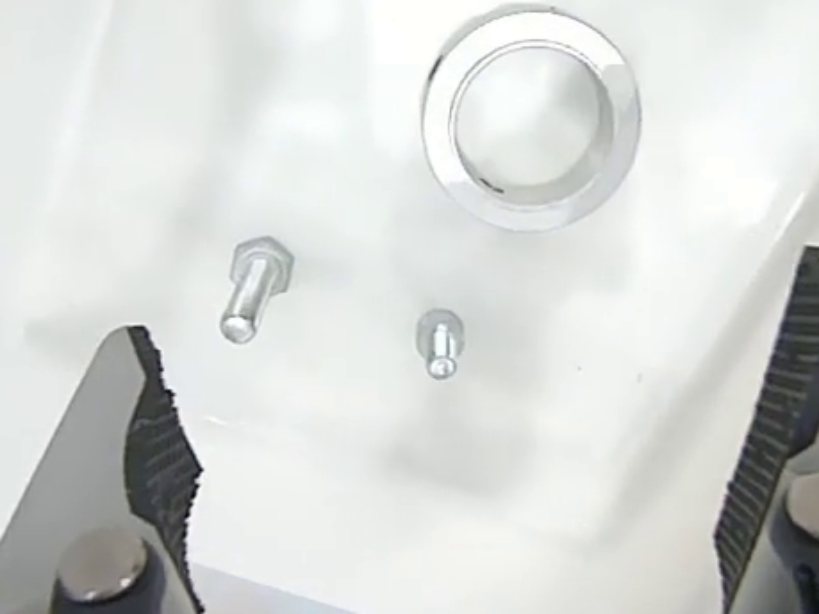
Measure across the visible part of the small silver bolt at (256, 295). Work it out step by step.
Real size ≈ 2.5 cm
Opposite edges: (248, 342), (267, 239)
Size in pixels = √((267 − 248)² + (342 − 239)²) = 105 px
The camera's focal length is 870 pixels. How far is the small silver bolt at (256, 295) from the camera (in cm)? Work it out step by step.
Distance from the camera = focal length × real size ÷ size in pixels = 870 × 2.5 ÷ 105 = 20.7 cm
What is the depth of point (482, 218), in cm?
20.2
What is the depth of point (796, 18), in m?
0.200
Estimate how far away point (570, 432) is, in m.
0.242
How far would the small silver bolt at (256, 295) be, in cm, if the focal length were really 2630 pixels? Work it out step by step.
Distance from the camera = focal length × real size ÷ size in pixels = 2630 × 2.5 ÷ 105 = 62.6 cm
